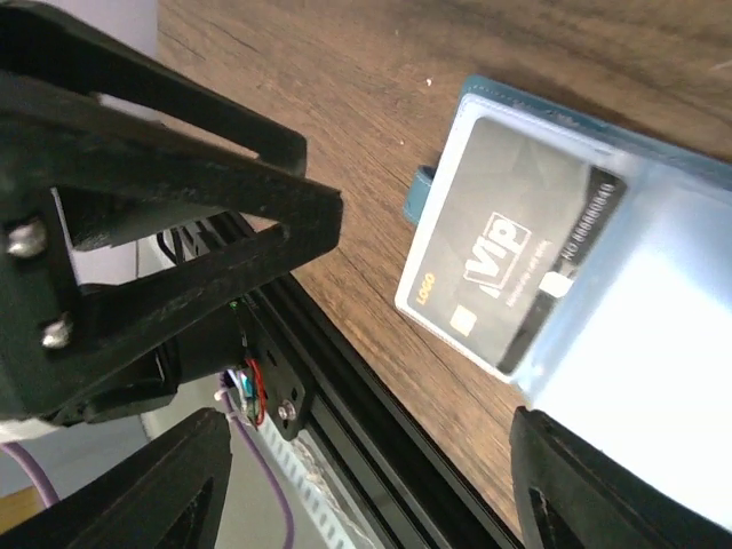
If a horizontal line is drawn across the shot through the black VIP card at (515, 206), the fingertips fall below it.
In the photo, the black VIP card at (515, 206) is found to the right of the gripper.
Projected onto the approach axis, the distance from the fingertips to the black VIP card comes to 7.8 centimeters.
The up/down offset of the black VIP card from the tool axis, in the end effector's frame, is 2.8 centimeters up.
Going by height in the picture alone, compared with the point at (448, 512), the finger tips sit higher.
